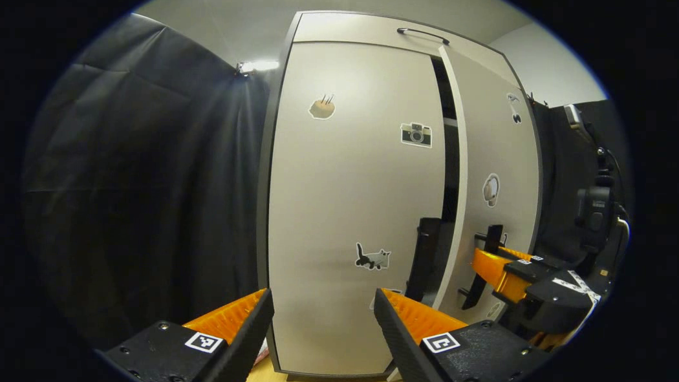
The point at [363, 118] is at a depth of 27.7 centimetres.
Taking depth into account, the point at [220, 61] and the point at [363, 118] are 82.1 centimetres apart.
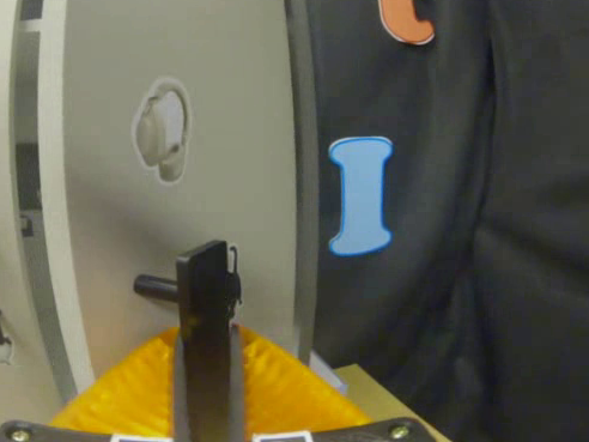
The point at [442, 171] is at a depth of 89.4 centimetres.
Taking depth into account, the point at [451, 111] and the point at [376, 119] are 21.3 centimetres apart.
